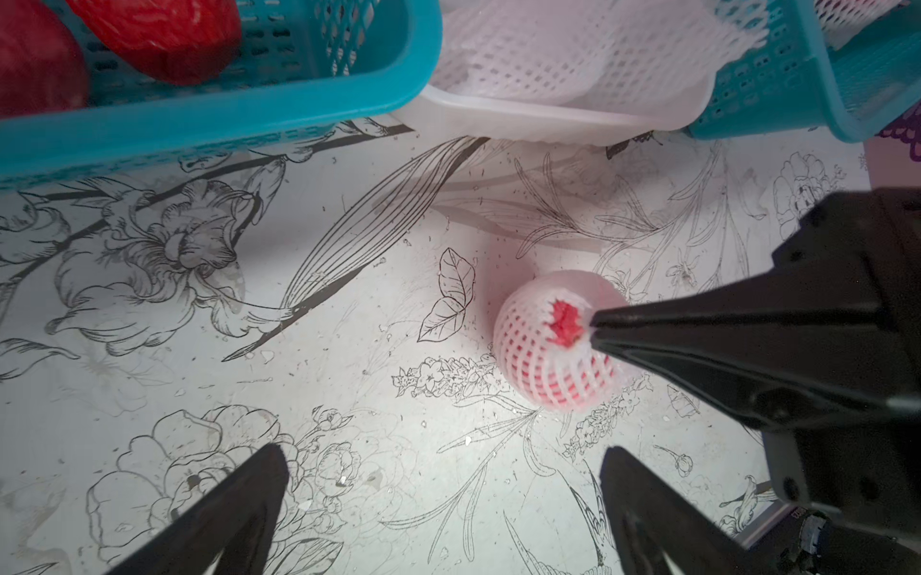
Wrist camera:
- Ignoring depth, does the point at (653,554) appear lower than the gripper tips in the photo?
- Yes.
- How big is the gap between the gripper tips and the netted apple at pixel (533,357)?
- Distance from the fingertips to the netted apple at pixel (533,357): 9.7 cm.
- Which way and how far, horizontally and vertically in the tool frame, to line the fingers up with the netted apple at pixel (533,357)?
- Shift 4.8 cm to the right and 2.7 cm down.
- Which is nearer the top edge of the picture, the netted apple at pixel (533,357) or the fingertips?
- The netted apple at pixel (533,357) is nearer the top of the picture than the fingertips.
